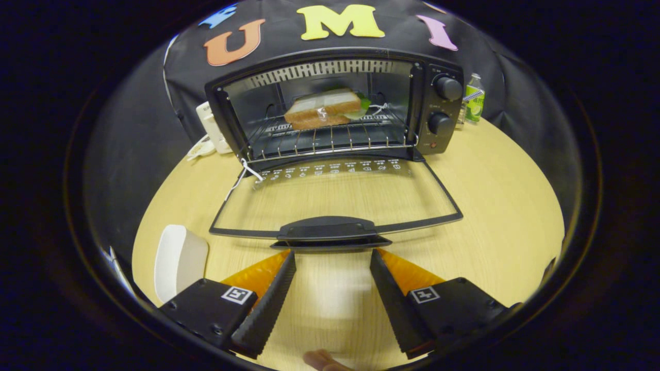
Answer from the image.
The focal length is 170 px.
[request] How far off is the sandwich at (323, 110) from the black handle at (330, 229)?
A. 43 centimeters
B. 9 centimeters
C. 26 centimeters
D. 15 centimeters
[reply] D
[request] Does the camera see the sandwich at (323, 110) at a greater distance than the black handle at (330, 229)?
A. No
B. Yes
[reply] B
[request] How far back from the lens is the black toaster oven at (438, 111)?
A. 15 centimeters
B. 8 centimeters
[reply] A
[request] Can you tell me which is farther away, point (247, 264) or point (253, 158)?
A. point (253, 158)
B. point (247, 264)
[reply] A
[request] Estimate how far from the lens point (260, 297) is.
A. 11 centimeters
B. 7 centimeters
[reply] B
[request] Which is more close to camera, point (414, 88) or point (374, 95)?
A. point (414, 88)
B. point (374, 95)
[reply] A
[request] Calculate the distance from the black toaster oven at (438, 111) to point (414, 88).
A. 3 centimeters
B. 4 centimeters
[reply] B
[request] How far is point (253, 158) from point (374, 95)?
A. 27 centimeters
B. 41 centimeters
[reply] A
